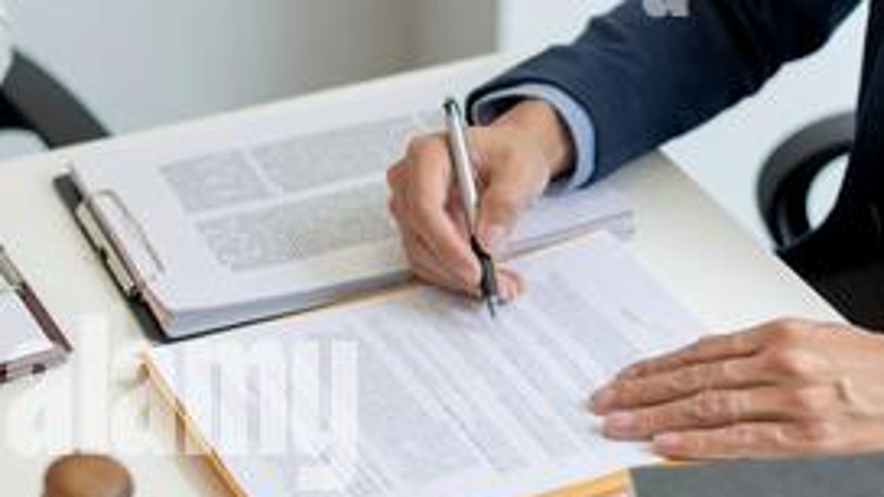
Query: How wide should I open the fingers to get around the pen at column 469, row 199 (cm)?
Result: Somewhere near 1.0 centimeters.
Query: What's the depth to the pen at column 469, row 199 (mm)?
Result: Maybe 1403 millimeters.
